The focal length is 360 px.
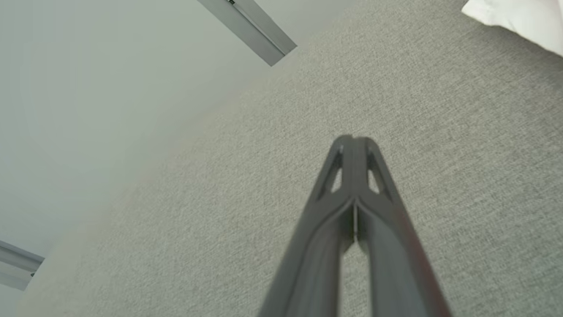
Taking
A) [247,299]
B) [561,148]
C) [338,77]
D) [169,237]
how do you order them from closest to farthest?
[561,148], [247,299], [338,77], [169,237]

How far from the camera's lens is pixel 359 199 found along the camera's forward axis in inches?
3.17

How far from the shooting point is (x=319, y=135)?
0.27 metres

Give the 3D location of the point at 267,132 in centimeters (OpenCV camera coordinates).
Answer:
(-1.2, -2.4, 33.7)

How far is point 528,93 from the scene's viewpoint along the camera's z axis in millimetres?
158

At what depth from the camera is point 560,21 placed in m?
0.12

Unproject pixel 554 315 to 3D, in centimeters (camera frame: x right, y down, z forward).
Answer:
(9.3, 5.5, 11.6)

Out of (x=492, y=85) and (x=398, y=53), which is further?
(x=398, y=53)

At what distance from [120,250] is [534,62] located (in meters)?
0.45

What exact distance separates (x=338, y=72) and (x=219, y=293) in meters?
0.19

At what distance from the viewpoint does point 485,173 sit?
0.16m

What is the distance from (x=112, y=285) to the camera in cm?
41.0

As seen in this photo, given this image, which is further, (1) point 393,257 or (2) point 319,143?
(2) point 319,143

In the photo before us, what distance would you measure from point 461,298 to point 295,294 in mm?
109

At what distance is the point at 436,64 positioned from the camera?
0.21m

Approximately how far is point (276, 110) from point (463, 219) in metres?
0.23

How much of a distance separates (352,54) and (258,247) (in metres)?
0.17

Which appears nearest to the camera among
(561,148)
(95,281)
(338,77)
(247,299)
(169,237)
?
(561,148)

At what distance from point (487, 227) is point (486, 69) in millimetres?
92

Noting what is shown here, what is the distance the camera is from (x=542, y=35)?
13.4 cm

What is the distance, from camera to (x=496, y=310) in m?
0.13

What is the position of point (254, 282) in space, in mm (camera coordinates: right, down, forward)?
(-15, 75, 236)

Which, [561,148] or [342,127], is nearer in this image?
[561,148]
